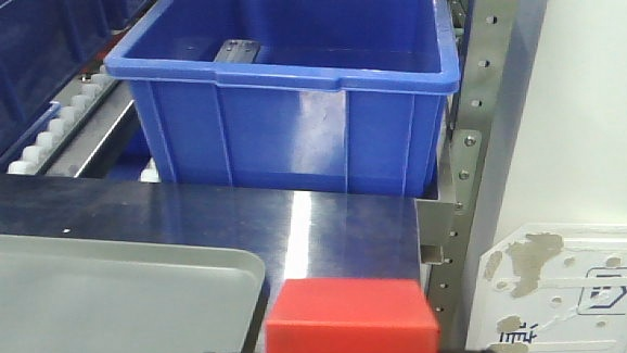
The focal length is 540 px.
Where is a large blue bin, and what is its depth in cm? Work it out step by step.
Location: (336, 109)
Edge pixels: (135, 97), (445, 97)
Size in the image = 445 - 135 = 310 px
Physical size ~ 31.1 cm
Distance = focal length * physical size / size in the image = 540 * 31.1 / 310 = 54.2 cm
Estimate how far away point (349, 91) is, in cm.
52.4
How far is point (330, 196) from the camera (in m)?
0.590
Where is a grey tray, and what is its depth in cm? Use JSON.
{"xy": [110, 325], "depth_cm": 40.9}
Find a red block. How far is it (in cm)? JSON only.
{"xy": [353, 342], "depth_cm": 10.2}
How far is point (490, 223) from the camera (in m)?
0.870
